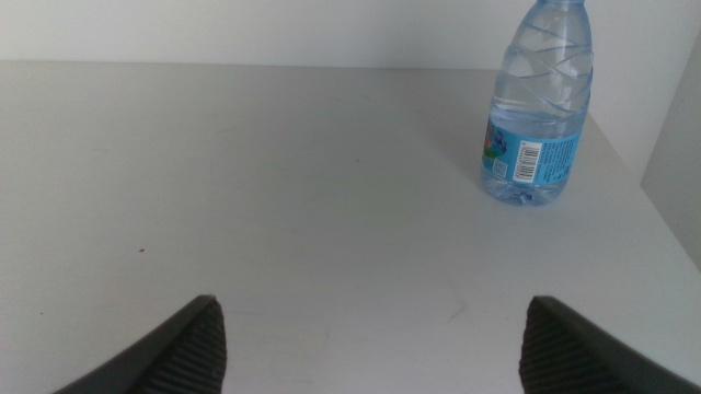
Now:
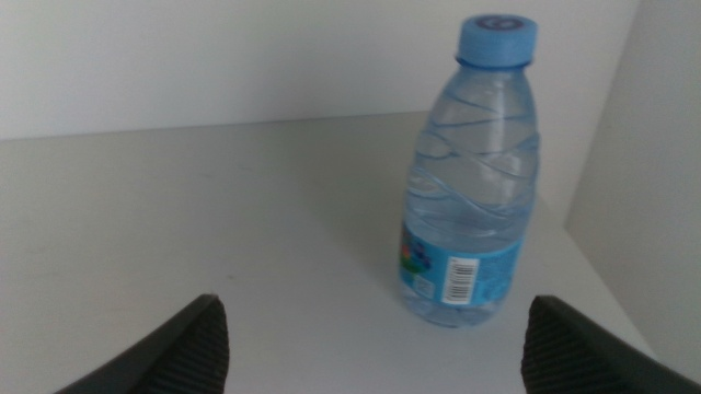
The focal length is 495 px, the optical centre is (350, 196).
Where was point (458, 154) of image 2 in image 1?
[533, 62]
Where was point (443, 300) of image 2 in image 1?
[513, 178]
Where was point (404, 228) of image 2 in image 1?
[490, 123]
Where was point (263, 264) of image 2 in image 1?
[379, 159]
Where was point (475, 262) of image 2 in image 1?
[540, 145]
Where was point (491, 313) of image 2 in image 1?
[549, 196]
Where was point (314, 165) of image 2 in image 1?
[421, 100]
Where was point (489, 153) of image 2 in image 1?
[555, 61]
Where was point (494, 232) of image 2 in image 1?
[555, 122]
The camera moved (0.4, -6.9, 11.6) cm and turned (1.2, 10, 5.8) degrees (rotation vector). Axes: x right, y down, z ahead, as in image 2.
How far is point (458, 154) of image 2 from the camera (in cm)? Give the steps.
In image 1: (533, 62)
Lens distortion: small
With the camera's turn undone = (533, 62) rotated by (-1.2, -10, -5.8) degrees = (426, 66)
Disparity in y = 66 - 154 = -88 px
Pixels from centre = 66 - 196 = -130 px
Depth = (focal length · move down - pixels from centre · move ahead) / disparity = (495 · (-6.9) - (-130) · 11.6) / (-88) = (-3415.5 - (-1508)) / (-88) = -1907.5 / (-88) = 21.7 cm
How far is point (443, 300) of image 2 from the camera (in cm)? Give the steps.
In image 1: (513, 178)
Lens distortion: small
With the camera's turn undone = (513, 178) rotated by (-1.2, -10, -5.8) degrees = (420, 177)
Disparity in y = 177 - 300 = -123 px
Pixels from centre = 177 - 196 = -19 px
Depth = (focal length · move down - pixels from centre · move ahead) / disparity = (495 · (-6.9) - (-19) · 11.6) / (-123) = (-3415.5 - (-220.4)) / (-123) = -3195.1 / (-123) = 26.0 cm
